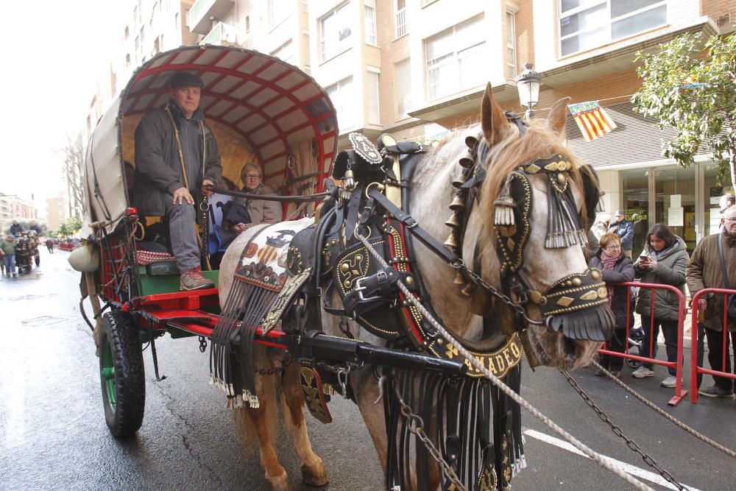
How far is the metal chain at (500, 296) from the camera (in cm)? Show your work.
Edges: (451, 262), (538, 326)
Actual span ~ 37.6 cm
Apparent span = sqrt((538 - 451)**2 + (326 - 262)**2) = 108 px
Focal length ~ 480 px
Depth = focal length * actual span / apparent span = 480 * 37.6 / 108 = 167.1 cm
